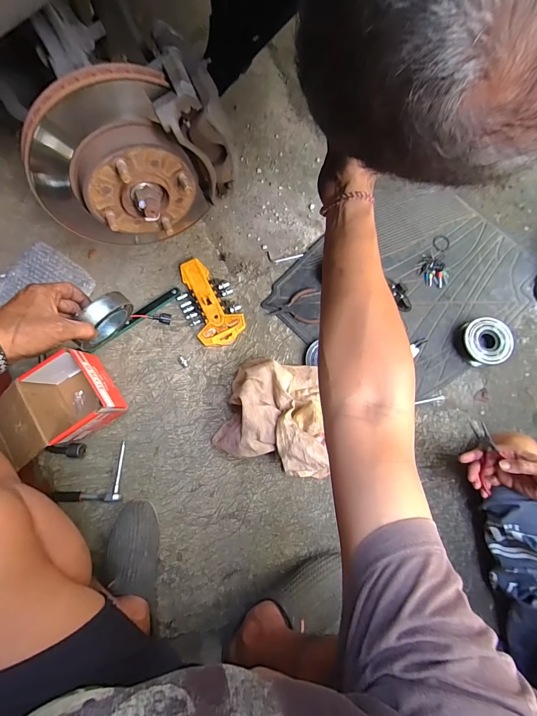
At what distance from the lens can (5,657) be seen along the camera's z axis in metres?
0.284

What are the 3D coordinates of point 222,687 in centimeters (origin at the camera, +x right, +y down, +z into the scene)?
(-3.8, 27.2, 25.7)

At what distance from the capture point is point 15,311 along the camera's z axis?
1.110 ft

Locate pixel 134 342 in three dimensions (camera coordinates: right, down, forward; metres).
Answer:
(-0.310, -0.036, 0.720)

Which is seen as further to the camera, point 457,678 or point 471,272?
point 471,272

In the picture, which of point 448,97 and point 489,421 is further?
point 489,421

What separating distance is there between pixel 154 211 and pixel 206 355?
34.6 cm

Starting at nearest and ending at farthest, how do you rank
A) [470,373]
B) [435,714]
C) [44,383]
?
[435,714] < [44,383] < [470,373]

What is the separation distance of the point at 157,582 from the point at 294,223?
33.42 inches

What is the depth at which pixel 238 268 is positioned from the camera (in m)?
0.773

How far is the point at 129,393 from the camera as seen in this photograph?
692 mm

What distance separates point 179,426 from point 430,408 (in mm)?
557

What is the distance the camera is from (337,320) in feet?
1.088

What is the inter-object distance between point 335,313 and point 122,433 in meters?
0.553

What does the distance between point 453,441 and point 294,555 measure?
413mm

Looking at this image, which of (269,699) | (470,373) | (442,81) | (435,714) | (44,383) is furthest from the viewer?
(470,373)

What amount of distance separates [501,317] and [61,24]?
0.931m

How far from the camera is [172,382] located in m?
0.704

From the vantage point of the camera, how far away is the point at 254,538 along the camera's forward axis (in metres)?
0.621

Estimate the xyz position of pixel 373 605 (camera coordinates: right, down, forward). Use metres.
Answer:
(0.069, 0.161, 0.203)

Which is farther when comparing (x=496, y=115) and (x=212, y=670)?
(x=212, y=670)

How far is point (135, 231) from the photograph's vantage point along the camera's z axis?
1.561 ft

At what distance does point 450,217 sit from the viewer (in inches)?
31.42
